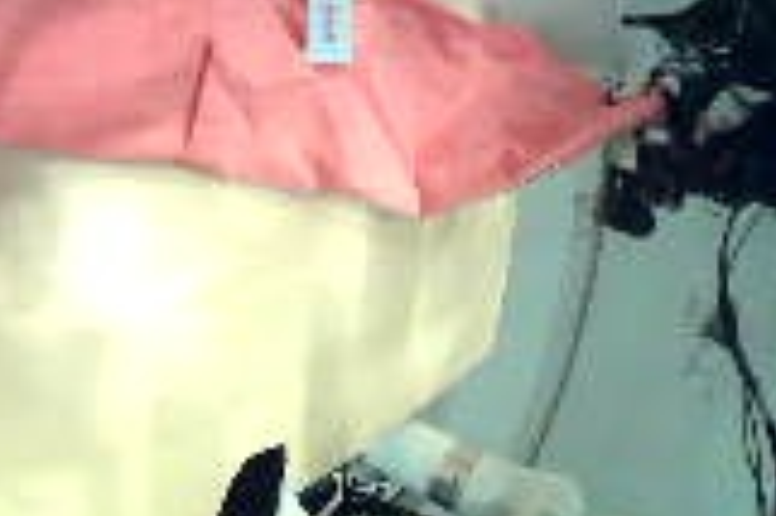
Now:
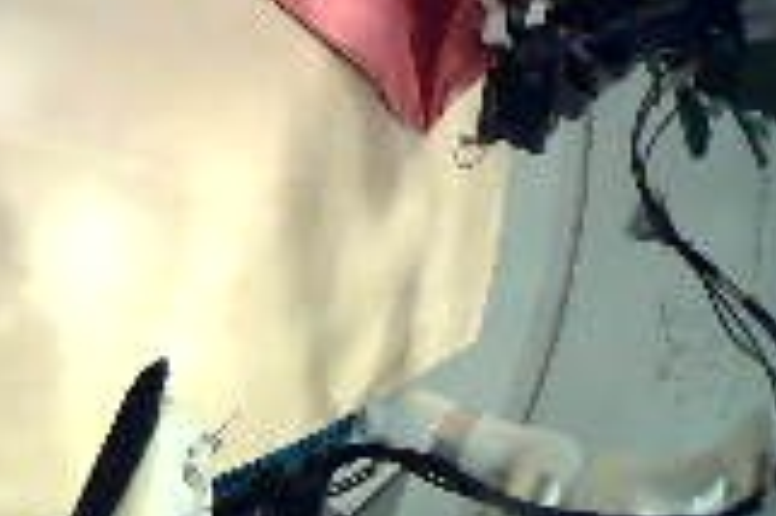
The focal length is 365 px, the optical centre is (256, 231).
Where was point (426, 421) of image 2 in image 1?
[425, 458]
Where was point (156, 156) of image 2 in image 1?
[45, 303]
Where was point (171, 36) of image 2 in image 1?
[30, 164]
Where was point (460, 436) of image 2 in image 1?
[459, 473]
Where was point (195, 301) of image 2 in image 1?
[126, 422]
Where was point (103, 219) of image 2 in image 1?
[6, 375]
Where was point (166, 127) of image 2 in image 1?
[48, 270]
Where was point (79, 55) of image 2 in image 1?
out of view
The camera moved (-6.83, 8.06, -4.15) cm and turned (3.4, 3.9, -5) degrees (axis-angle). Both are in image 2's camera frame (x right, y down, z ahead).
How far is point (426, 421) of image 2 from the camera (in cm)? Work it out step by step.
Match in image 1: (425, 458)
Lens distortion: too large to triangulate
Estimated depth ~ 44.1 cm
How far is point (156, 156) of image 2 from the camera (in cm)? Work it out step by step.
Match in image 1: (45, 303)
Lens distortion: too large to triangulate
Estimated depth ~ 20.5 cm
